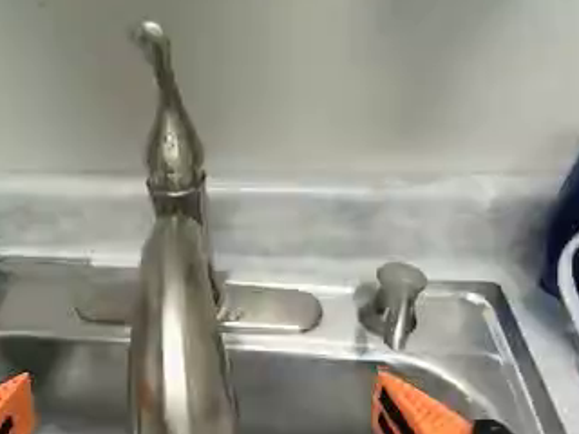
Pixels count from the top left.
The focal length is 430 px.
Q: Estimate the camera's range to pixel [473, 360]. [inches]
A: 16.4 inches
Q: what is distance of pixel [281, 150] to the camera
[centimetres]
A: 45.4 centimetres
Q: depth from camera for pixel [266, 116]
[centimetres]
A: 43.2 centimetres
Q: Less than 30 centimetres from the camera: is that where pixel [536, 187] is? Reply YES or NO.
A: NO
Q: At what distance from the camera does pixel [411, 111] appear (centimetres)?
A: 43.6 centimetres
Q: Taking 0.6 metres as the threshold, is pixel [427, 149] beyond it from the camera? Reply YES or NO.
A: NO
